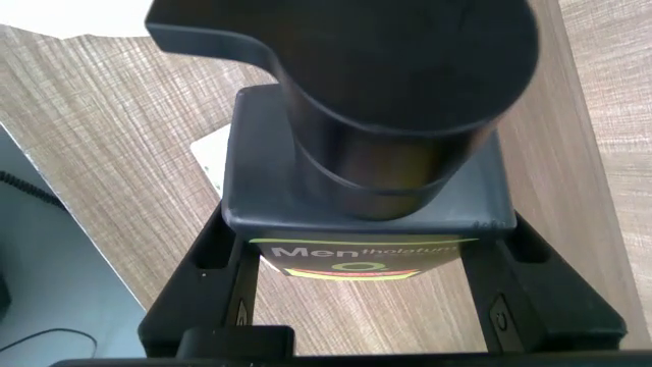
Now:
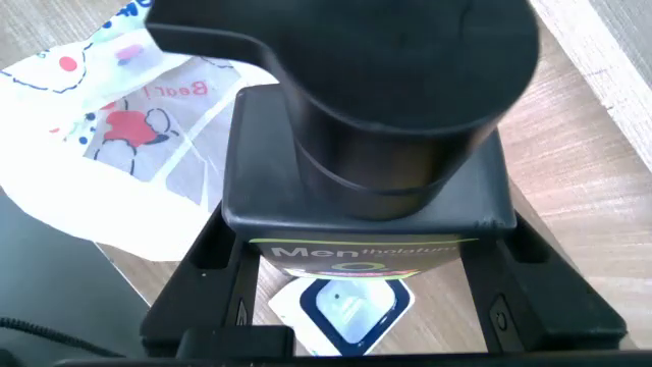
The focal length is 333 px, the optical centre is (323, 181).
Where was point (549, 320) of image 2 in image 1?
on the gripper
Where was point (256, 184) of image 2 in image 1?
moved
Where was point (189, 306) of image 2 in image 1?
on the gripper
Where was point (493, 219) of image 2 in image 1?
on the gripper
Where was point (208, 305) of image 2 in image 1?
on the gripper
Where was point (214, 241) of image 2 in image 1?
on the gripper
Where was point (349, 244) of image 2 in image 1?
on the gripper
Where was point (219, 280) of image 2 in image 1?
on the gripper
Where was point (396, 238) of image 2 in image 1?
on the gripper
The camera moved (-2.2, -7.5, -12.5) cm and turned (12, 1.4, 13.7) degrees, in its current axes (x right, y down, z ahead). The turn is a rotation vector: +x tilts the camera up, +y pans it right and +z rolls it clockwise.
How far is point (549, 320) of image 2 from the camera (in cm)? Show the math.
Same point in image 1: it moves with the camera, so can't triangulate
Depth ≈ 6.8 cm
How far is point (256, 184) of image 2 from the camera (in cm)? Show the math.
Same point in image 1: it moved, so can't triangulate
Depth ≈ 7.9 cm
